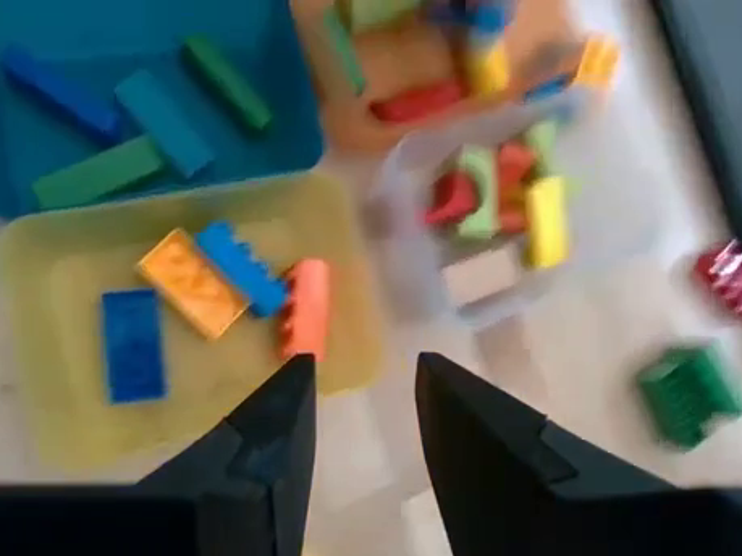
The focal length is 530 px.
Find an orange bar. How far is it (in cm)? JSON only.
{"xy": [306, 307], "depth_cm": 33.1}
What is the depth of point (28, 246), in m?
0.316
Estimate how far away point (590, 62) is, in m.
0.378
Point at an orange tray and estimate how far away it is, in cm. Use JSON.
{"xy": [542, 39], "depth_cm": 40.4}
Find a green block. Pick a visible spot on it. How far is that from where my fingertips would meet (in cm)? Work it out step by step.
Where the fingertips would meet: pixel (377, 383), depth ≈ 10.9 cm
Green block: pixel (687, 393), depth ≈ 41.4 cm
Forward = object depth − fingertip depth = 41.4 − 10.9 = 30.5 cm
Right of the fingertips ≈ 27.6 cm
Down from the fingertips ≈ 6.1 cm
Straight-line distance = √(forward² + right² + down²) = √(30.5² + 27.6² + 6.1²) = 41.6 cm
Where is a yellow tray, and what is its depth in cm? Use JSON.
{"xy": [33, 265], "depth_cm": 31.7}
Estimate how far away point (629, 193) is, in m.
0.446
